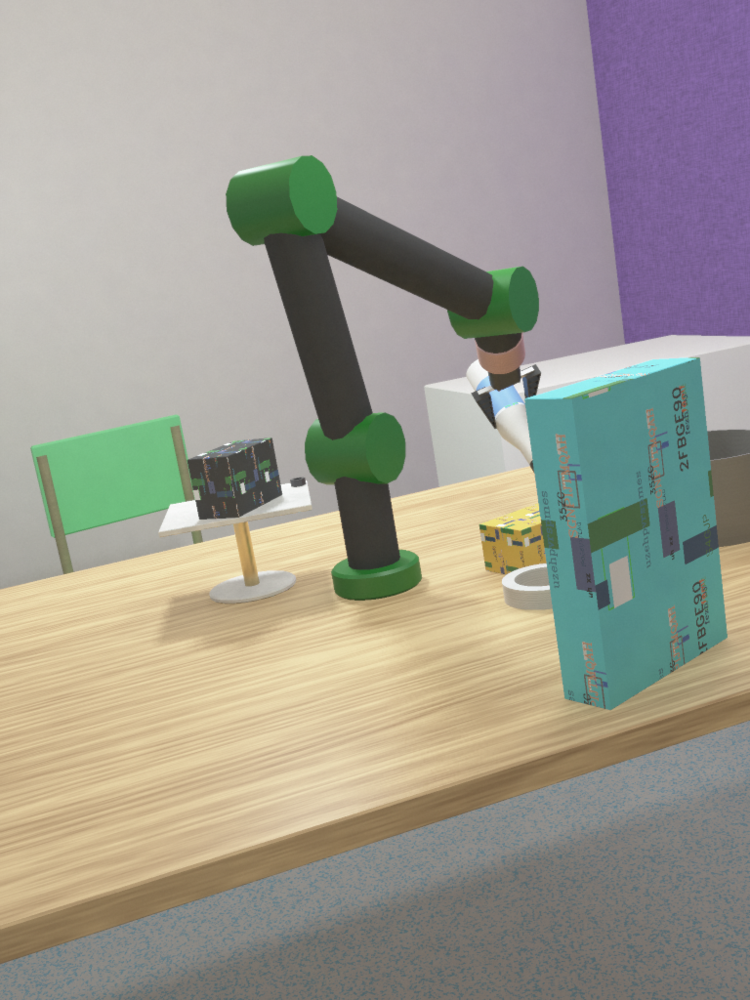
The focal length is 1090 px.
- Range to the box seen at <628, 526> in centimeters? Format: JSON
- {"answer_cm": 98}
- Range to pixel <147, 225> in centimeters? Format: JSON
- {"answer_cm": 379}
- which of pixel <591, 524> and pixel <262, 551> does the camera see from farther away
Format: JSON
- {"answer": "pixel <262, 551>"}
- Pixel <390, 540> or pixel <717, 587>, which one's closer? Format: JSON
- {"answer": "pixel <717, 587>"}
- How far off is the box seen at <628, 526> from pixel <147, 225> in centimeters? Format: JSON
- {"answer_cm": 314}
